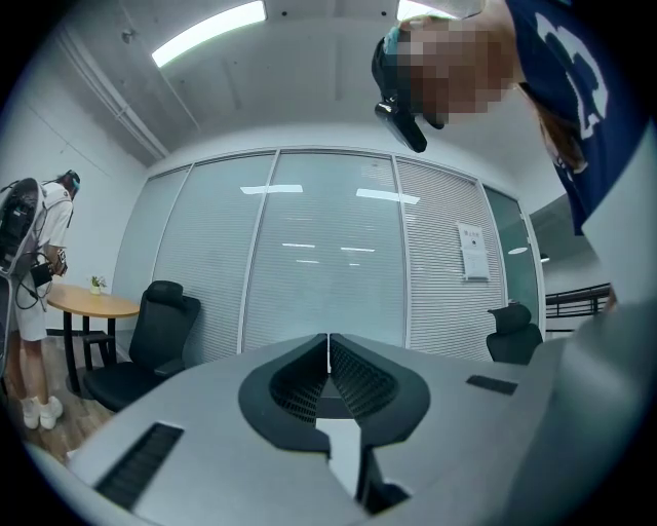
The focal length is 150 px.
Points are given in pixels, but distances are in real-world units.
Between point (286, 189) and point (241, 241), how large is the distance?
21.94 inches

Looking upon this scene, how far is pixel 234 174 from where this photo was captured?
1.263 meters

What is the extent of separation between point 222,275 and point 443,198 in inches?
78.33

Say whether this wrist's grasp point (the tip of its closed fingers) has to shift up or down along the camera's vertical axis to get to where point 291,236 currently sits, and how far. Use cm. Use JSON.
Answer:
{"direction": "up", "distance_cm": 22.3}

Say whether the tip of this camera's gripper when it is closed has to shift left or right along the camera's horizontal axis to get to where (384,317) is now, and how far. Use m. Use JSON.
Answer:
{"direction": "right", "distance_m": 0.362}

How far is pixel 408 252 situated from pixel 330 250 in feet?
1.855

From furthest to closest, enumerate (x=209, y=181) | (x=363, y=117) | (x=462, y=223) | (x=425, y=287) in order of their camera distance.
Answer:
(x=363, y=117) → (x=209, y=181) → (x=462, y=223) → (x=425, y=287)

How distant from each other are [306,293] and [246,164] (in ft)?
4.488

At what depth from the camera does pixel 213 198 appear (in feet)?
3.929

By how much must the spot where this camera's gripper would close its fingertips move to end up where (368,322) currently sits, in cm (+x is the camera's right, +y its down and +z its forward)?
(25.0, 34.6, 83.7)

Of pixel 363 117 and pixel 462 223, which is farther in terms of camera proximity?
pixel 363 117

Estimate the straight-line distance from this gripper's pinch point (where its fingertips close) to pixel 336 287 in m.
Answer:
0.902

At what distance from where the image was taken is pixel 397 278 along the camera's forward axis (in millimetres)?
1013

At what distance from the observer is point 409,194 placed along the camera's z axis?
1.184 m

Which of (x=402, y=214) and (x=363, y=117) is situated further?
(x=363, y=117)

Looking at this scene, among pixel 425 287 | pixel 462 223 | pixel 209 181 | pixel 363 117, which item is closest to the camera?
pixel 425 287

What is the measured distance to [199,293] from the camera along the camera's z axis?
3.259ft

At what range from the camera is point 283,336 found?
92.6cm

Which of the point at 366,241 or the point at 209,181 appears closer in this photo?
the point at 366,241

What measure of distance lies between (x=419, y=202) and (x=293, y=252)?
1112 mm

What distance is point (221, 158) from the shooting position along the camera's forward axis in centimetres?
132.7

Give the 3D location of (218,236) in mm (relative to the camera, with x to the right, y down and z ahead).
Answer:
(-893, -192, 1100)

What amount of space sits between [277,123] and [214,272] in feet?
5.958

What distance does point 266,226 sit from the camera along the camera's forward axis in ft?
3.652

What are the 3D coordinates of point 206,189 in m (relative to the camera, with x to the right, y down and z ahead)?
(-1.204, -0.705, 1.231)

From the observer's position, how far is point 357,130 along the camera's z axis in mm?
1397

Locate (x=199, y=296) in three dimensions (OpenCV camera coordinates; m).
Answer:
(-0.998, 0.281, 0.988)
